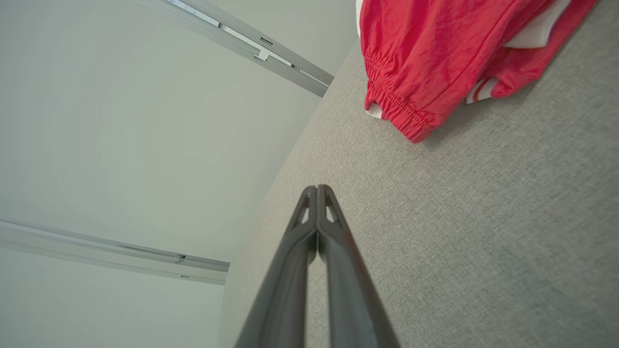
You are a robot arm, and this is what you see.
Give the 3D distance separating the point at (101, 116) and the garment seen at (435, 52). Somewhere around 90.0 centimeters.
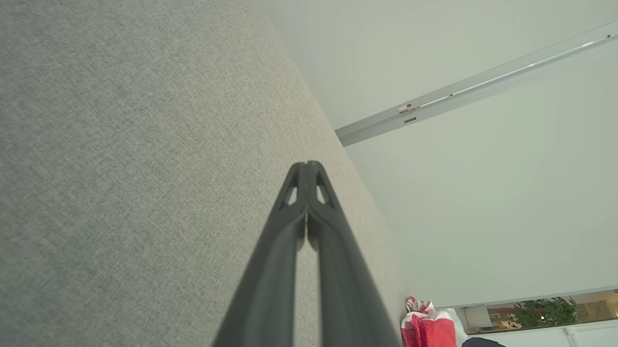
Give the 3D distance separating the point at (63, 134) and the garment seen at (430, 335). Somewhere around 57.9 centimeters.
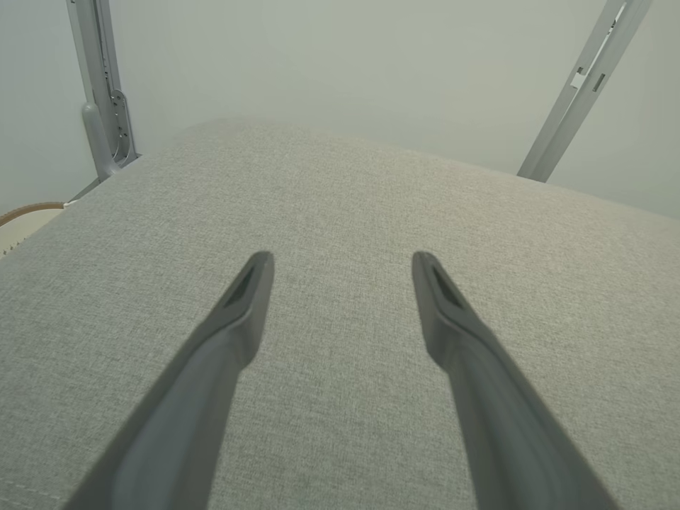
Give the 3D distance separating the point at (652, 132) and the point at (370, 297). Somewhere around 81.8 centimeters.
